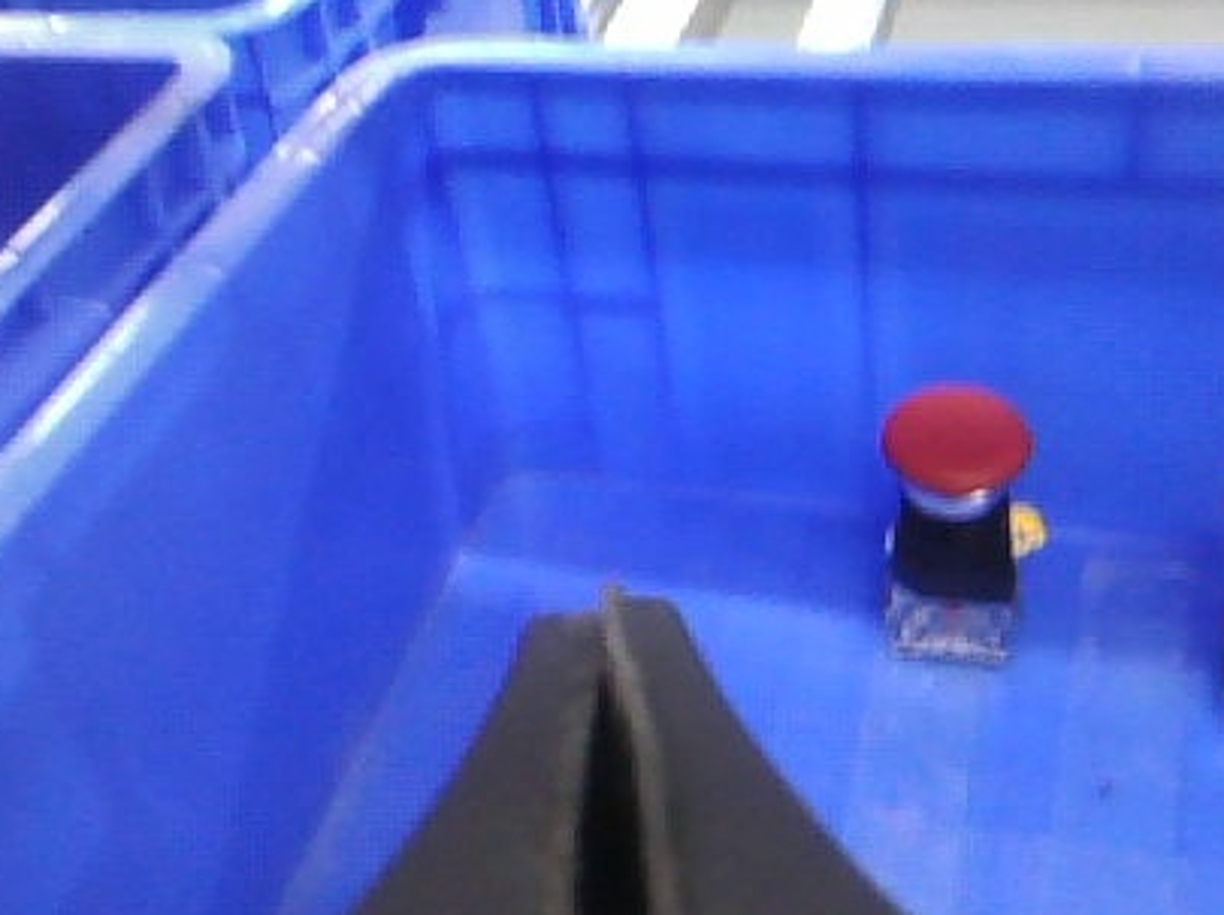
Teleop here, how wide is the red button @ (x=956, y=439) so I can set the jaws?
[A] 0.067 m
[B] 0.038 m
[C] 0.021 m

[B]

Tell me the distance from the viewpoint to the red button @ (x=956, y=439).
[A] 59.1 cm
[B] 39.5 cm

[B]

